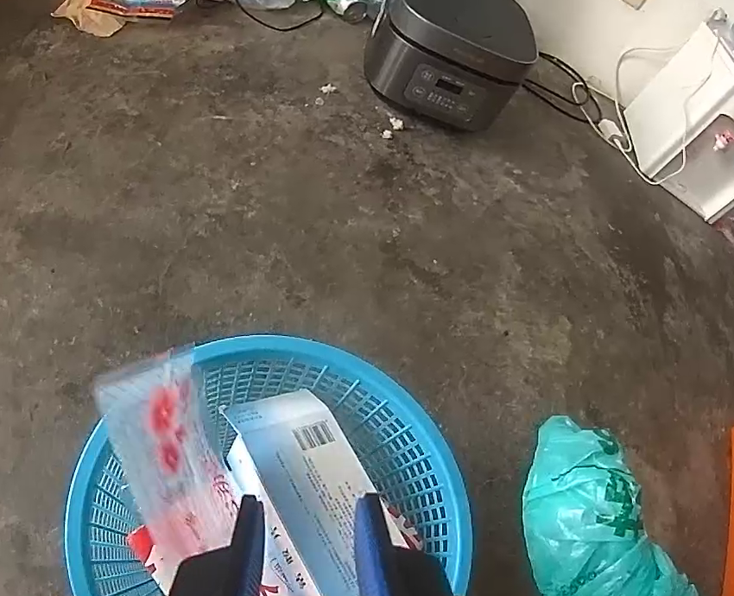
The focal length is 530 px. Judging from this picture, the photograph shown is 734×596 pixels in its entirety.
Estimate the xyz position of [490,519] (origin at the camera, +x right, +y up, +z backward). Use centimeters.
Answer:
(14.8, -24.7, -56.2)

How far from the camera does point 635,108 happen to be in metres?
1.131

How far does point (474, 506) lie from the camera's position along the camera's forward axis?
22.16 inches

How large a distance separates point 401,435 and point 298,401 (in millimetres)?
75

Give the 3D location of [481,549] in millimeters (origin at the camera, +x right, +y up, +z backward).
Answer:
(136, -276, -541)

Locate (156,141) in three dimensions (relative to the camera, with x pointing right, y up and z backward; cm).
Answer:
(-27.2, 21.9, -65.4)

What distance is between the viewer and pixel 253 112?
0.733 meters

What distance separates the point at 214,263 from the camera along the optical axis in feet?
1.951

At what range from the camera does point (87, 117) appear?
0.638 metres

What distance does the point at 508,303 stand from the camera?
0.720 meters

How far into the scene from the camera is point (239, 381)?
1.116 ft

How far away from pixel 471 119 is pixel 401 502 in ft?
2.111

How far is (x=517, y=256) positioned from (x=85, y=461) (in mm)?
656

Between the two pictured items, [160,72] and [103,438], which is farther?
[160,72]

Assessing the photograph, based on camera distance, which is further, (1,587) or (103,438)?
(1,587)

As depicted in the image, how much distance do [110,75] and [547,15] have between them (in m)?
0.958

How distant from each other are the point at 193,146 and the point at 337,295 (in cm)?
28.3

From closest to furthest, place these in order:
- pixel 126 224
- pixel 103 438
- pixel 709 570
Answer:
pixel 103 438
pixel 126 224
pixel 709 570

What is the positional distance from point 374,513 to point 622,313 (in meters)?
0.819

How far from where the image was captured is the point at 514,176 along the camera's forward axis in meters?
0.864

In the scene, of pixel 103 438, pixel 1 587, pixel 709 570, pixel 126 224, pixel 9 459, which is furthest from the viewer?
pixel 709 570

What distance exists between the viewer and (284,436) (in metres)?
0.319

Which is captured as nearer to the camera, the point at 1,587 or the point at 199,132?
the point at 1,587
